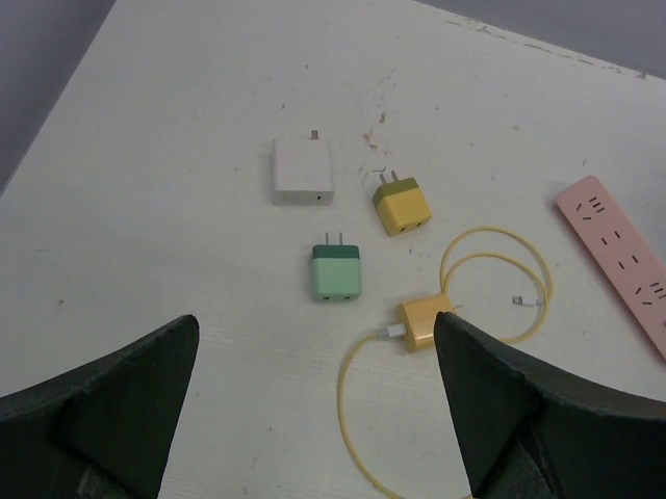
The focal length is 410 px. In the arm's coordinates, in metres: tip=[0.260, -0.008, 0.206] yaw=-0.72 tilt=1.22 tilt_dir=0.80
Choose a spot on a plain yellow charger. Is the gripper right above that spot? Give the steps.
Plain yellow charger: pixel (426, 321)
Where the gripper would land: (288, 370)
Error right in the image: about 0.112 m
Error up in the image: about 0.039 m
Image right, in the arm's axes = (cos(yaw), sin(yaw)) = (cos(-0.72), sin(-0.72)) = (0.752, -0.659)
Image up, in the arm's axes = (-sin(yaw), cos(yaw)) = (0.659, 0.752)
Move = error right * image right + error up * image up = 0.112 * (0.752, -0.659) + 0.039 * (0.659, 0.752) = (0.110, -0.044) m
Target = tip + move = (0.260, -0.008) + (0.110, -0.044) = (0.370, -0.052) m
Length of the move = sqrt(0.110^2 + (-0.044)^2) = 0.118 m
Lined up (within 0.02 m)? 0.118 >= 0.02, so no
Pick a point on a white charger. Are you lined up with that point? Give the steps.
White charger: pixel (303, 172)
Where the gripper would land: (288, 370)
Error right in the image: about 0.004 m
Error up in the image: about 0.171 m
Image right, in the arm's axes = (cos(yaw), sin(yaw)) = (cos(-0.72), sin(-0.72)) = (0.752, -0.659)
Image up, in the arm's axes = (-sin(yaw), cos(yaw)) = (0.659, 0.752)
Move = error right * image right + error up * image up = 0.004 * (0.752, -0.659) + 0.171 * (0.659, 0.752) = (0.116, 0.126) m
Target = tip + move = (0.260, -0.008) + (0.116, 0.126) = (0.376, 0.118) m
Length of the move = sqrt(0.116^2 + 0.126^2) = 0.171 m
Lined up (within 0.02 m)? 0.171 >= 0.02, so no
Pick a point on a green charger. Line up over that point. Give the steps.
Green charger: pixel (335, 274)
Where the gripper would land: (288, 370)
Error right in the image: about 0.034 m
Error up in the image: about 0.075 m
Image right, in the arm's axes = (cos(yaw), sin(yaw)) = (cos(-0.72), sin(-0.72)) = (0.752, -0.659)
Image up, in the arm's axes = (-sin(yaw), cos(yaw)) = (0.659, 0.752)
Move = error right * image right + error up * image up = 0.034 * (0.752, -0.659) + 0.075 * (0.659, 0.752) = (0.075, 0.034) m
Target = tip + move = (0.260, -0.008) + (0.075, 0.034) = (0.335, 0.026) m
Length of the move = sqrt(0.075^2 + 0.034^2) = 0.082 m
Lined up already (within 0.02 m)? 0.082 >= 0.02, so no
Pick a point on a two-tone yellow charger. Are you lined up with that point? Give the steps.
Two-tone yellow charger: pixel (401, 204)
Where the gripper would land: (288, 370)
Error right in the image: about 0.095 m
Error up in the image: about 0.147 m
Image right, in the arm's axes = (cos(yaw), sin(yaw)) = (cos(-0.72), sin(-0.72)) = (0.752, -0.659)
Image up, in the arm's axes = (-sin(yaw), cos(yaw)) = (0.659, 0.752)
Move = error right * image right + error up * image up = 0.095 * (0.752, -0.659) + 0.147 * (0.659, 0.752) = (0.168, 0.048) m
Target = tip + move = (0.260, -0.008) + (0.168, 0.048) = (0.428, 0.040) m
Length of the move = sqrt(0.168^2 + 0.048^2) = 0.175 m
Lined up (within 0.02 m)? 0.175 >= 0.02, so no
